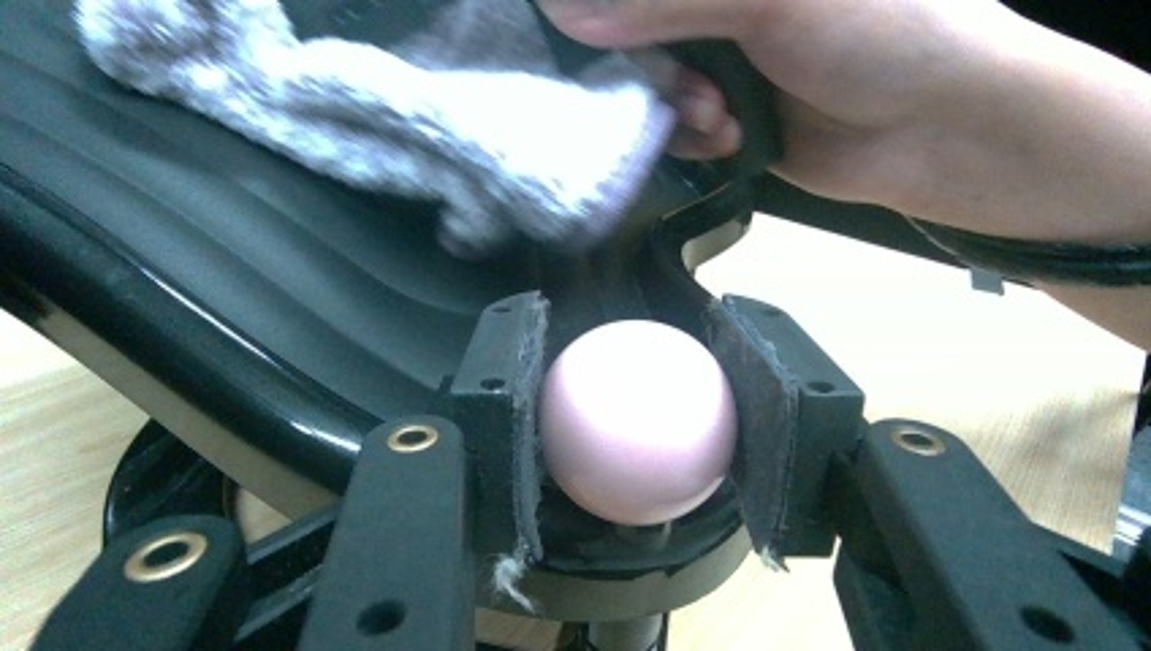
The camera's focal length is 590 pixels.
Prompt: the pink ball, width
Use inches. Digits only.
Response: 1.2

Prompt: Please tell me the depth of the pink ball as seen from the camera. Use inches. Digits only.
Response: 3.4

